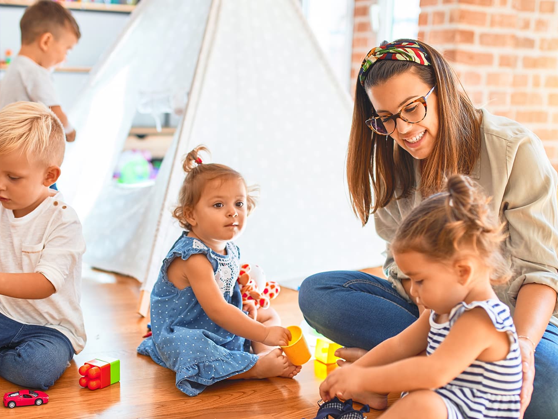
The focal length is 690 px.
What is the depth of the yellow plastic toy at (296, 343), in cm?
146.0
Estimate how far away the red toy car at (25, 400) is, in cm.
134.0
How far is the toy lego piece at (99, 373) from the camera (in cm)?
142.8
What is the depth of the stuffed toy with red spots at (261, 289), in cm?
173.3
